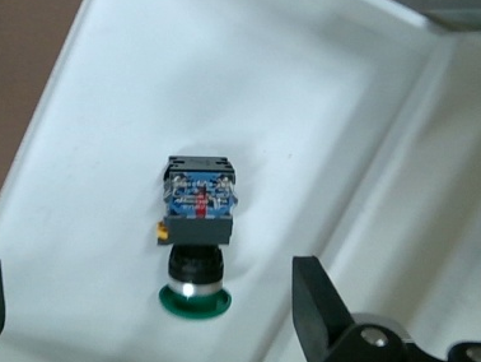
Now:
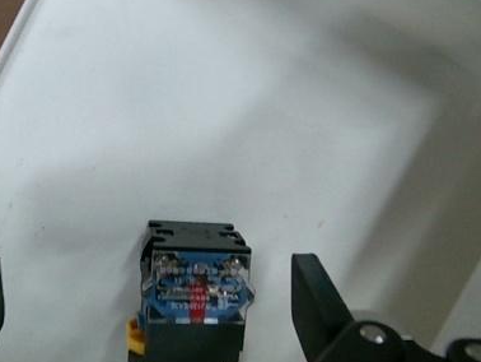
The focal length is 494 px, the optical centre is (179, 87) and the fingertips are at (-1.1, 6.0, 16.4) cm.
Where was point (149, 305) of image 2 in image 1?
[169, 207]
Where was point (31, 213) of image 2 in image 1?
[89, 154]
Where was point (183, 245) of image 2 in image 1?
[190, 168]
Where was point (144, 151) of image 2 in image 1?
[163, 108]
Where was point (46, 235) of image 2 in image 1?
[101, 166]
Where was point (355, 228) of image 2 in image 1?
[315, 158]
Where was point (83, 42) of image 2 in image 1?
[118, 37]
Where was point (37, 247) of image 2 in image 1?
[95, 175]
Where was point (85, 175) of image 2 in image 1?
[124, 126]
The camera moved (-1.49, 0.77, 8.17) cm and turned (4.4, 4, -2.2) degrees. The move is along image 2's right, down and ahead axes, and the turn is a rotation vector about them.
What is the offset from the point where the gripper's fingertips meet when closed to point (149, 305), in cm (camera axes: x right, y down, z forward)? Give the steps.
Same point in image 1: (169, 207)
Lens distortion: small
With the camera's turn undone = (169, 207) rotated by (-4.4, -4, 2.2) degrees = (128, 247)
Parallax in y = 247 - 305 = -58 px
Pixels from centre = 247 - 87 = 160 px
Depth = (focal length * move down - pixels from centre * move ahead) / parallax = (494 * 0.77 - 160 * 8.17) / (-58) = (380.38 - 1307.2) / (-58) = -926.82 / (-58) = 16.0 cm
Right of the camera = (x - centre x) * depth / focal length = (149 - 179) * 16.0 / 494 = -1.0 cm
Down from the camera = (y - centre y) * depth / focal length = (305 - 87) * 16.0 / 494 = 7.1 cm
Offset = (right, down, depth) - fingertips = (-1.0, 7.1, 16.0) - (-1.1, 6.0, 16.4) = (0.1, 1.1, -0.4) cm
Is that point where the fingertips would close? maybe
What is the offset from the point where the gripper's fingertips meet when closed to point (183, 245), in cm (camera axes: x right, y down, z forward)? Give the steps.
Same point in image 1: (190, 168)
Lens distortion: small
With the camera's turn undone = (190, 168) rotated by (-4.4, -4, 2.2) degrees = (151, 207)
Parallax in y = 207 - 245 = -38 px
Pixels from centre = 207 - 87 = 120 px
Depth = (focal length * move down - pixels from centre * move ahead) / parallax = (494 * 0.77 - 120 * 8.17) / (-38) = (380.38 - 980.4) / (-38) = -600.02 / (-38) = 15.8 cm
Right of the camera = (x - centre x) * depth / focal length = (183 - 179) * 15.8 / 494 = 0.1 cm
Down from the camera = (y - centre y) * depth / focal length = (245 - 87) * 15.8 / 494 = 5.1 cm
Offset = (right, down, depth) - fingertips = (0.1, 5.1, 15.8) - (-1.1, 6.0, 16.4) = (1.2, -0.9, -0.6) cm
Is that point where the fingertips would close? yes
